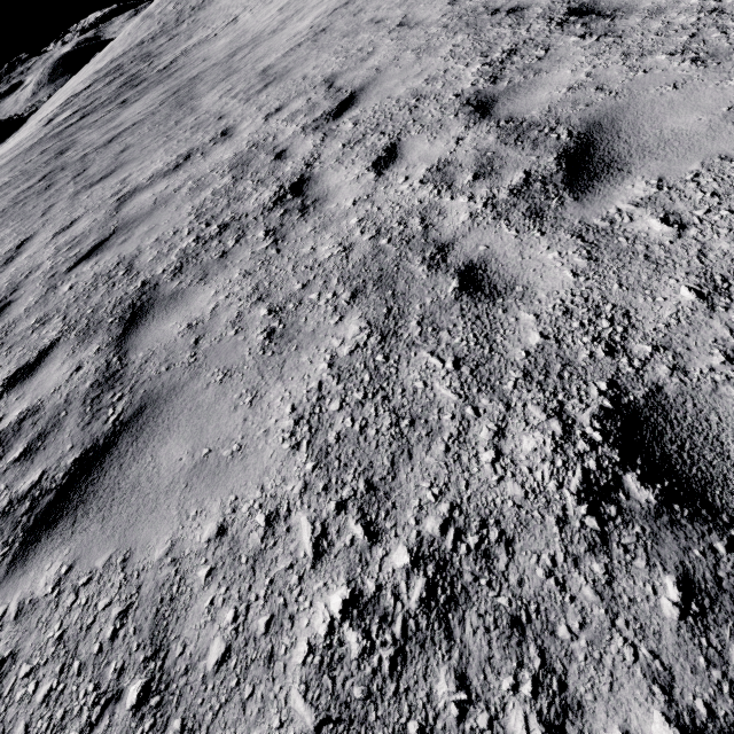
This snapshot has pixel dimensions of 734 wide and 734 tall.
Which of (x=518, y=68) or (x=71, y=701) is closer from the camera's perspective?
(x=71, y=701)

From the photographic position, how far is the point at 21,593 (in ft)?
6.30

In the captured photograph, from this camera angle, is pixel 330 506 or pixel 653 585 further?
pixel 330 506

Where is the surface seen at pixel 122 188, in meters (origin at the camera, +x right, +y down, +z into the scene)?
(-4.49, -3.27, 6.73)

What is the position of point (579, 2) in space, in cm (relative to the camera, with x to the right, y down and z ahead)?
(273, -467, 470)

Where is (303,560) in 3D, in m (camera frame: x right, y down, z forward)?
(-0.28, 0.84, 1.59)

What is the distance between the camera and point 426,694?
120 cm

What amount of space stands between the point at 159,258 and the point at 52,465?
99.7 inches

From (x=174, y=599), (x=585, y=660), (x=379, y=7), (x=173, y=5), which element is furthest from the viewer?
(x=173, y=5)

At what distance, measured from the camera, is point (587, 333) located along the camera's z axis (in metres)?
1.86

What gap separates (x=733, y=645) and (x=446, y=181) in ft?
10.7

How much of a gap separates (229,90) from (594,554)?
12087 mm

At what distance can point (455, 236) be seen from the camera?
106 inches

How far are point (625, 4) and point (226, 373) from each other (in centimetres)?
598

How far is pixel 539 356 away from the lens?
1873mm

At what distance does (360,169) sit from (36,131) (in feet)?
89.5

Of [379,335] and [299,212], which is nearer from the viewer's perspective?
[379,335]

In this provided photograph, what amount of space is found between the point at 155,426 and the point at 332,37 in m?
10.7

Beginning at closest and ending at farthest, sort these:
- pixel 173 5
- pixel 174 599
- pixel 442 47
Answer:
pixel 174 599 → pixel 442 47 → pixel 173 5

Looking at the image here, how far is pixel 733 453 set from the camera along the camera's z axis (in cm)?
136

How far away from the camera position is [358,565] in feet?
4.95

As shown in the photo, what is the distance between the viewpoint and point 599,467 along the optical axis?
1470 mm

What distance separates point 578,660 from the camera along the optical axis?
115 centimetres
